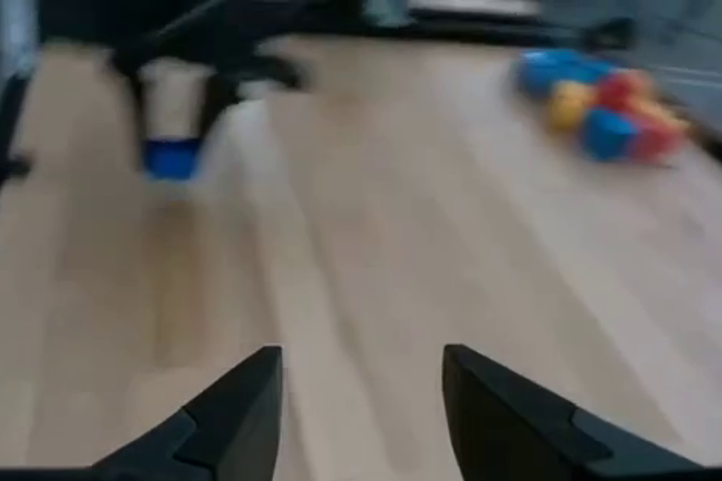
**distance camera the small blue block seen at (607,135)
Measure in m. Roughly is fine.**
0.51 m.

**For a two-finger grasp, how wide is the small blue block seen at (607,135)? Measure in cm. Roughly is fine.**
5 cm.

